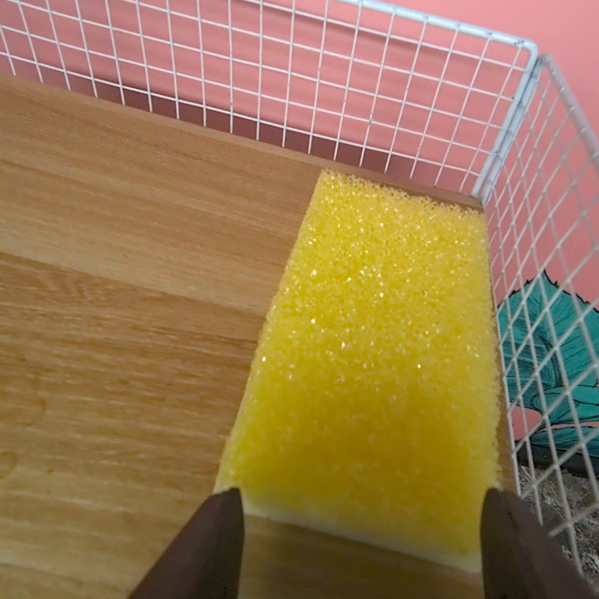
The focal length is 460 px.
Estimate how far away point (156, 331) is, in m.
0.142
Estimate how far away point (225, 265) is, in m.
0.165
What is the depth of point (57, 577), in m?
0.098
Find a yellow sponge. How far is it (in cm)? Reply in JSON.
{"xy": [361, 450], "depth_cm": 10.7}
